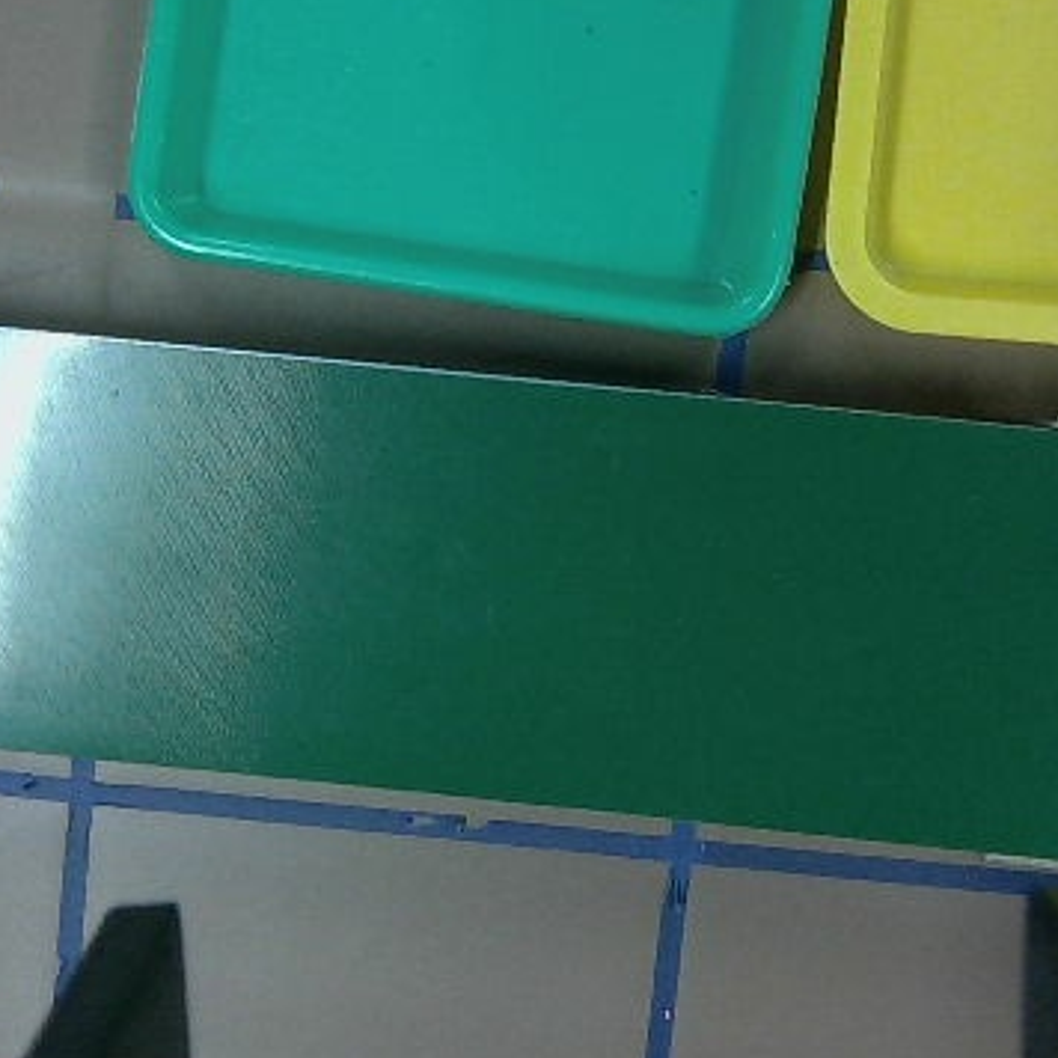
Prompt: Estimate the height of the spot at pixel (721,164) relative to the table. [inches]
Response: It's 0.0 in up.

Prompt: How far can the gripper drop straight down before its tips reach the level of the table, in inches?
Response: The tips are 15.4 in up.

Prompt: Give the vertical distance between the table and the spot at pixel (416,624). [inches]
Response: Its height is 2.8 in.

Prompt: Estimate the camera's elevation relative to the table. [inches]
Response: It's 21.6 in up.

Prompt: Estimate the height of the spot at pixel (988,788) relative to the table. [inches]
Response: It's 2.8 in up.

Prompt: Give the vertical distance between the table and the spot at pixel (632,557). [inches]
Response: Its height is 2.8 in.

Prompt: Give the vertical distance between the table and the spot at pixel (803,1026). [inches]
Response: Its height is 0.0 in.

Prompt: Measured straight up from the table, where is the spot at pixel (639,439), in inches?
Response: It's 2.8 in up.

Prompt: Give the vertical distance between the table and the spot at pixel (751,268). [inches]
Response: Its height is 0.7 in.

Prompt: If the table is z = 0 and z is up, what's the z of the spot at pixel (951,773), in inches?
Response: Its height is 2.8 in.

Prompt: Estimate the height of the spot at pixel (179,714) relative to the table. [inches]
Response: Its height is 2.8 in.

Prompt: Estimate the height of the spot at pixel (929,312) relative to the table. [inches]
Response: Its height is 1.1 in.

